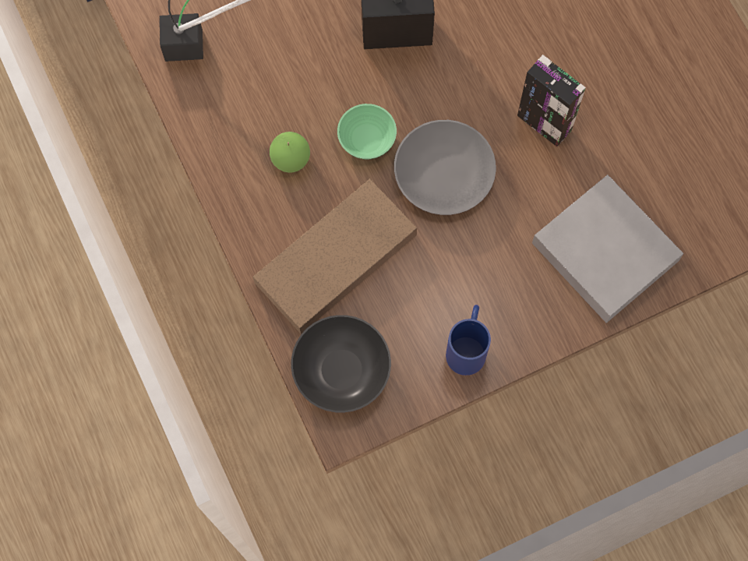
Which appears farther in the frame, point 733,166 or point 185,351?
point 185,351

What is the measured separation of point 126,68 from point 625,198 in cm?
147.3

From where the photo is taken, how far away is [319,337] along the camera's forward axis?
91.39 inches

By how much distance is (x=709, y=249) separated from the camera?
2.382 metres

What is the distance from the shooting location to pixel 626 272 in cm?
232.6

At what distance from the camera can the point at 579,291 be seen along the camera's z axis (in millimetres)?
2352

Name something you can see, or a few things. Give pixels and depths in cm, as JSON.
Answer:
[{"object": "box", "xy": [607, 248], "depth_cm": 233.8}]

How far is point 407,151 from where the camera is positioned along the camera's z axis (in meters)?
2.416

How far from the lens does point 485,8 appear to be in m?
2.513

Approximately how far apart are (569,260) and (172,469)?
3.831 ft

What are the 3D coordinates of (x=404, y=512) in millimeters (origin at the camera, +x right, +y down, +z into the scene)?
(66, 500, 3071)

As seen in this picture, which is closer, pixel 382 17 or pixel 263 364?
pixel 382 17

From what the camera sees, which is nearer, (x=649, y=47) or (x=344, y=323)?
(x=344, y=323)

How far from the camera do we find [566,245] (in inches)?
92.12

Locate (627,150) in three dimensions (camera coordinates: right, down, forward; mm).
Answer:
(433, -222, 2434)

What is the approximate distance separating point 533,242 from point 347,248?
31.1 cm

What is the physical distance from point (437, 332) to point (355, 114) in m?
0.404

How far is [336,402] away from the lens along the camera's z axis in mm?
2294
